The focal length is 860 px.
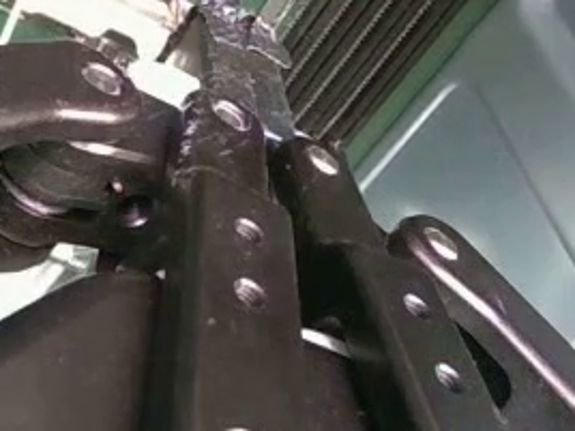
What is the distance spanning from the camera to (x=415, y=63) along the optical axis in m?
0.255

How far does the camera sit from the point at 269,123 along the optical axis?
0.442 ft

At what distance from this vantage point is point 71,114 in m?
0.099

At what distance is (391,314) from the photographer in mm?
94

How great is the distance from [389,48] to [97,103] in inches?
6.44

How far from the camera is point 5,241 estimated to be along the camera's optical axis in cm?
10.5

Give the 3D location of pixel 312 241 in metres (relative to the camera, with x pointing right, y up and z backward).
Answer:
(0.003, -0.003, -0.109)

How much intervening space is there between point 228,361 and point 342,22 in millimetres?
184

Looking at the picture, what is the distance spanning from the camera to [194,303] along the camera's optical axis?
78 millimetres

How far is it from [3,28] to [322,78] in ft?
0.311

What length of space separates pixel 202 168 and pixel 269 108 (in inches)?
1.51

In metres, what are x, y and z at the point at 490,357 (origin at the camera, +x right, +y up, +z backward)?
(0.024, -0.017, -0.112)

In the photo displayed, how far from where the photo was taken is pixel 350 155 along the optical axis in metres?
0.275

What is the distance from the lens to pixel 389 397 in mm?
87

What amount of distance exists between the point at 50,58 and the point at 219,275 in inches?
1.63

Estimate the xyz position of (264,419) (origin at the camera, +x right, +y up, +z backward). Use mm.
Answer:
(-2, -16, -70)

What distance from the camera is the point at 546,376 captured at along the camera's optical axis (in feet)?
0.361
